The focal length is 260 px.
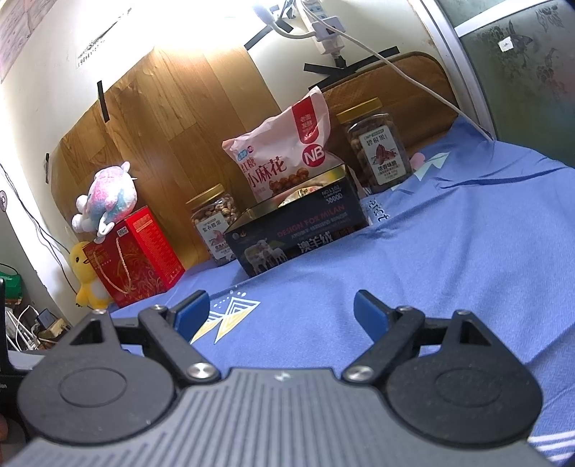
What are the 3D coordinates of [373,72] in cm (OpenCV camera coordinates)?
(19.8, -33.0, 46.6)

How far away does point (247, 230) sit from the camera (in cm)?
38.5

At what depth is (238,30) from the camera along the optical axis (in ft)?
1.552

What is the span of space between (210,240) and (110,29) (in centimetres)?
67.2

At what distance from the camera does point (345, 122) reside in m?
0.452

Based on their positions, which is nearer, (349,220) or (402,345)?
(402,345)

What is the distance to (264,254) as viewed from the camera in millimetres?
393

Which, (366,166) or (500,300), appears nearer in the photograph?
(500,300)

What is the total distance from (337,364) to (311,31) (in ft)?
1.791

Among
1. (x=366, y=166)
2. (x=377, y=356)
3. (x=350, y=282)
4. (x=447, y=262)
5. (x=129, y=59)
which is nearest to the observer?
(x=377, y=356)

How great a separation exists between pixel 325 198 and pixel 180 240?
1.528 ft

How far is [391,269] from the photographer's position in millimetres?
251

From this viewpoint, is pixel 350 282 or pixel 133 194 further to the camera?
pixel 133 194

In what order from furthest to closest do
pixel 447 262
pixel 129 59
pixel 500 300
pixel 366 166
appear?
pixel 129 59
pixel 366 166
pixel 447 262
pixel 500 300

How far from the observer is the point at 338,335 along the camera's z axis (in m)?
0.212

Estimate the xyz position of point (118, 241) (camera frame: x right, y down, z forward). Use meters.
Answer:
(-0.370, 0.029, 0.534)

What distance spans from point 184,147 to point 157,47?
27.1 centimetres

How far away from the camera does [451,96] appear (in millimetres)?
469

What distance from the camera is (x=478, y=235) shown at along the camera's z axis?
0.212 m

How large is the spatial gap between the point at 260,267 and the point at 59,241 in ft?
2.695

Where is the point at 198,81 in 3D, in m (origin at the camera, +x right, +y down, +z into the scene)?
(-0.182, -0.332, 0.514)

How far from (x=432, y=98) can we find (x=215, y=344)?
24.65 inches

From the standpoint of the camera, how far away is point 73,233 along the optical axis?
694 mm
